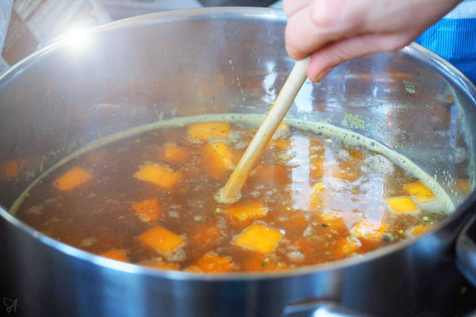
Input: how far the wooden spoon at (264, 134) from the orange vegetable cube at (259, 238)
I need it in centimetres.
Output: Approximately 6.8 cm.
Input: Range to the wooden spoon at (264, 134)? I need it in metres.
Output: Approximately 0.561 m.
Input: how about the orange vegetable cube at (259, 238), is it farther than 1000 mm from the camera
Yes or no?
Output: No.
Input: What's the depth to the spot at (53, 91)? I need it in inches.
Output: Approximately 24.6 in.
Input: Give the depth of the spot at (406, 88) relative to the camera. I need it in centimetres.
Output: Approximately 64.9 cm.
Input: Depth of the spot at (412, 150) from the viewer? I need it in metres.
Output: Approximately 0.671 m.
